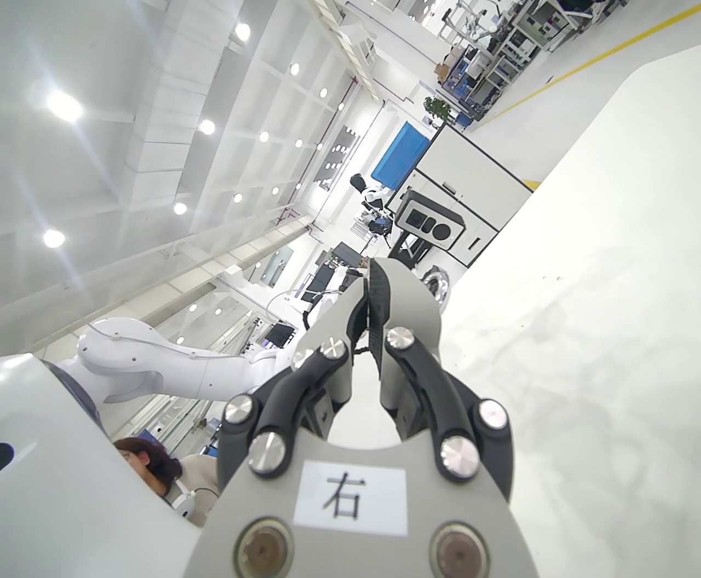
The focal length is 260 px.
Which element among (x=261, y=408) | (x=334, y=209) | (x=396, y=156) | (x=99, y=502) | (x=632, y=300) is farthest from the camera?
(x=334, y=209)

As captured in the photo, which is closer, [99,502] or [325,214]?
[99,502]

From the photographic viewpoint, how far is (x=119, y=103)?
2.559 metres

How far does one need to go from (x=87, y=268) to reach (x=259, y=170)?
3.183 metres

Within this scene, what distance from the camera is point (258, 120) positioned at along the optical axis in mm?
4330

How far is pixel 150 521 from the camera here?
0.922 feet

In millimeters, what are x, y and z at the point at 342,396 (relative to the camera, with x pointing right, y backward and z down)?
(-2, -90, 42)

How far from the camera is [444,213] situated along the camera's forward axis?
0.845ft

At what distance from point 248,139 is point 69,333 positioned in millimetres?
3905

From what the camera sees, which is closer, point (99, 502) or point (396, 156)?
point (99, 502)

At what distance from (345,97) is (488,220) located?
559.9cm

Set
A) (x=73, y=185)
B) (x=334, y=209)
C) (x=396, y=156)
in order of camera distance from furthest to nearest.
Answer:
(x=334, y=209) > (x=73, y=185) > (x=396, y=156)

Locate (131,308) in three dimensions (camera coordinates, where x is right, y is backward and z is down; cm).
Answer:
(-338.1, -392.3, 52.5)

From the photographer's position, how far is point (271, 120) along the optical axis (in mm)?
4593

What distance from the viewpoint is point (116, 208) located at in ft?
10.350

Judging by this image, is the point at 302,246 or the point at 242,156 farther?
the point at 302,246

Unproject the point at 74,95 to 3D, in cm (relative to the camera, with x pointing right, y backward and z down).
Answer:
(-257.1, -217.8, -168.3)

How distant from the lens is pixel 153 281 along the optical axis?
169.96 inches

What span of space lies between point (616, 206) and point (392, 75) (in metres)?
6.854

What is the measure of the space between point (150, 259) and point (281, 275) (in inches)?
103.99

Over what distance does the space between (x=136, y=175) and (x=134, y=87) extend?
999mm

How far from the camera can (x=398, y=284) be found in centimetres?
10.5

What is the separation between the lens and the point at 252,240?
6143mm
